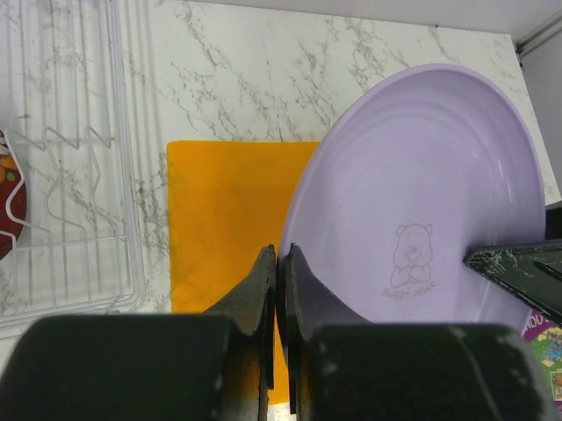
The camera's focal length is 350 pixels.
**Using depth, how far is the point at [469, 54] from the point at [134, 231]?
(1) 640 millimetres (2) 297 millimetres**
1

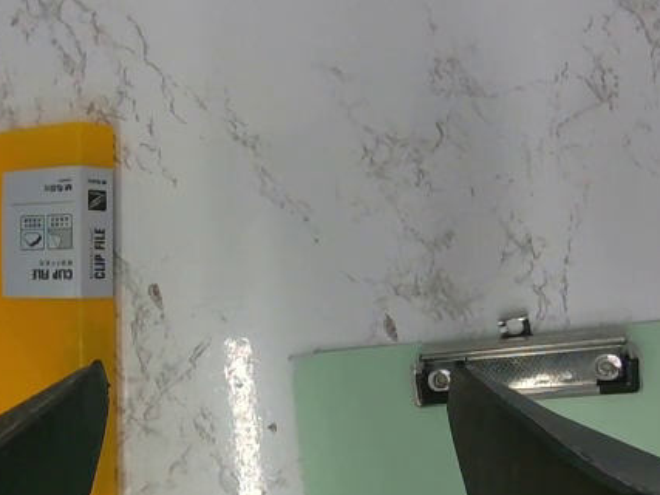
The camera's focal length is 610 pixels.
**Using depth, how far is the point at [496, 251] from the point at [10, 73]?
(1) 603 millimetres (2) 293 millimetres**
2

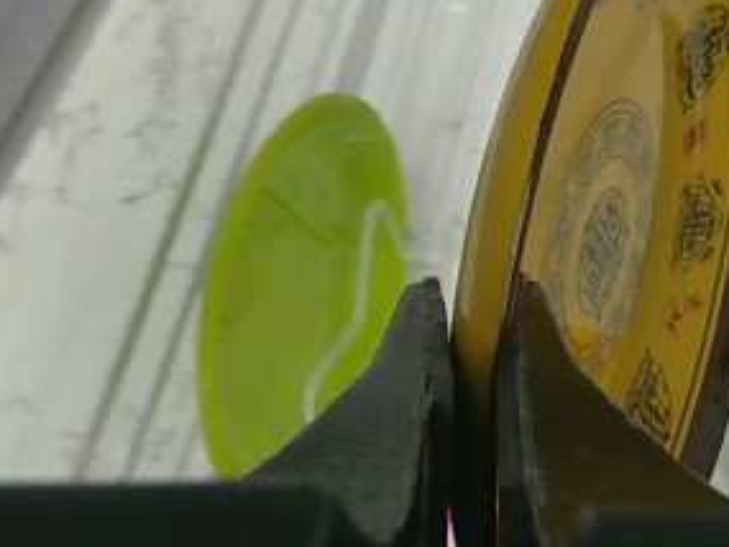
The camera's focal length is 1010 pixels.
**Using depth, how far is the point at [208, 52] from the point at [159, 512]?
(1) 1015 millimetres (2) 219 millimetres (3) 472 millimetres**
3

